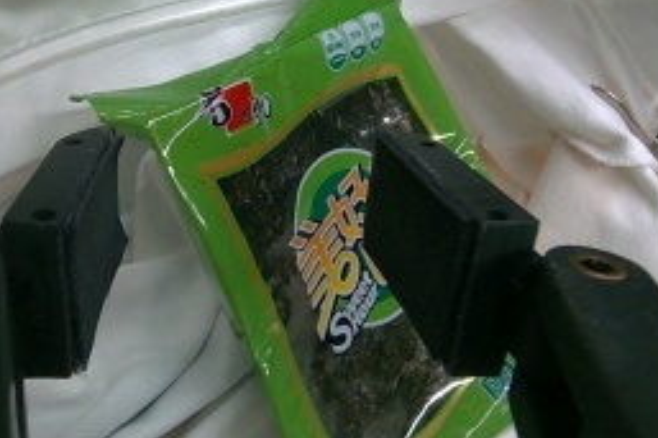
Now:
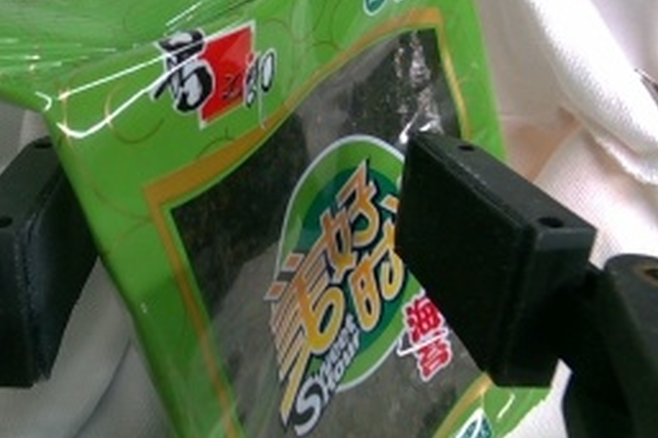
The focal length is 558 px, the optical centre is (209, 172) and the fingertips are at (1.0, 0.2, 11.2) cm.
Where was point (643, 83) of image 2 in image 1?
[594, 91]
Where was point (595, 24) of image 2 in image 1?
[547, 58]
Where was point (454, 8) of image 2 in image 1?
[409, 63]
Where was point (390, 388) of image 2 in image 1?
[414, 333]
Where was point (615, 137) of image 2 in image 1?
[583, 136]
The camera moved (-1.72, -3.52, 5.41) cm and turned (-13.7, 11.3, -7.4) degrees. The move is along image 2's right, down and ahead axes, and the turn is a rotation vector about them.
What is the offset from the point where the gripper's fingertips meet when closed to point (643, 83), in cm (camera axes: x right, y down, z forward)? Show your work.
Same point in image 1: (594, 91)
Lens distortion: small
Without the rotation = (594, 91) rotated by (13.7, -11.3, 7.4) degrees = (479, 6)
Shift in x = 479 - 643 = -164 px
Pixels from centre = 479 - 209 = 270 px
Depth = (focal length * move right - pixels from centre * move ahead) / shift = (558 * (-1.72) - 270 * 5.41) / (-164) = (-959.76 - 1460.7) / (-164) = -2420.46 / (-164) = 14.8 cm
Right of the camera: about 11.7 cm
Down from the camera: about -2.4 cm
Offset = (right, down, depth) - fingertips = (11.7, -2.4, 14.8) - (1.0, 0.2, 11.2) = (10.7, -2.6, 3.6) cm
Would the fingertips close on that exact spot? no
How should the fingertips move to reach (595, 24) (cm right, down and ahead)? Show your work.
Same point in image 1: (547, 58)
Lens distortion: small
Without the rotation = (547, 58) rotated by (13.7, -11.3, 7.4) degrees = (447, -34)
Shift in x = 447 - 595 = -148 px
Pixels from centre = 447 - 209 = 238 px
Depth = (focal length * move right - pixels from centre * move ahead) / shift = (558 * (-1.72) - 238 * 5.41) / (-148) = (-959.76 - 1287.58) / (-148) = -2247.34 / (-148) = 15.2 cm
Right of the camera = (x - centre x) * depth / focal length = (595 - 209) * 15.2 / 558 = 10.5 cm
Down from the camera = (y - centre y) * depth / focal length = (24 - 172) * 15.2 / 558 = -4.0 cm
Offset = (right, down, depth) - fingertips = (10.5, -4.0, 15.2) - (1.0, 0.2, 11.2) = (9.5, -4.2, 4.0) cm
Would the fingertips close on that exact spot? no
